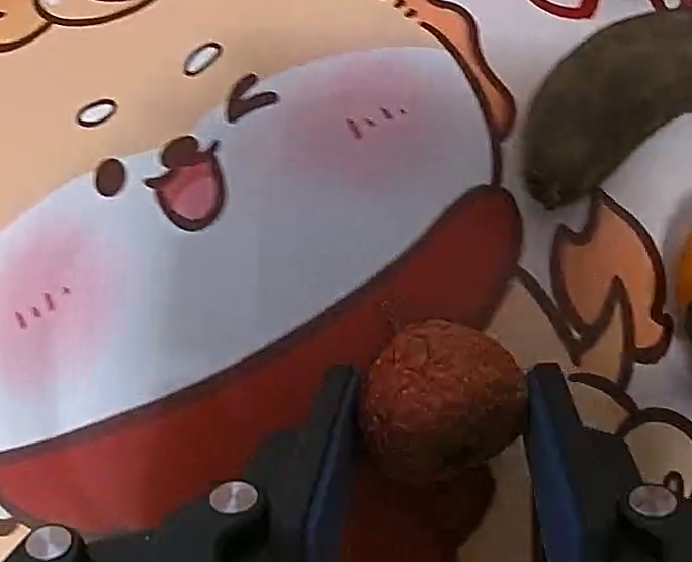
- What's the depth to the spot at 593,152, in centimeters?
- approx. 13.4 centimeters
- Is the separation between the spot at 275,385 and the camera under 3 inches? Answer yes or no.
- no
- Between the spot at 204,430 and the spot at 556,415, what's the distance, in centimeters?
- approx. 7.6 centimeters
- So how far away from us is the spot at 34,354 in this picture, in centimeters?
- approx. 13.6 centimeters
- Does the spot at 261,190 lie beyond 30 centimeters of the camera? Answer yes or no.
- no
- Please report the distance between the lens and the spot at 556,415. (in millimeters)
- approx. 100 millimeters
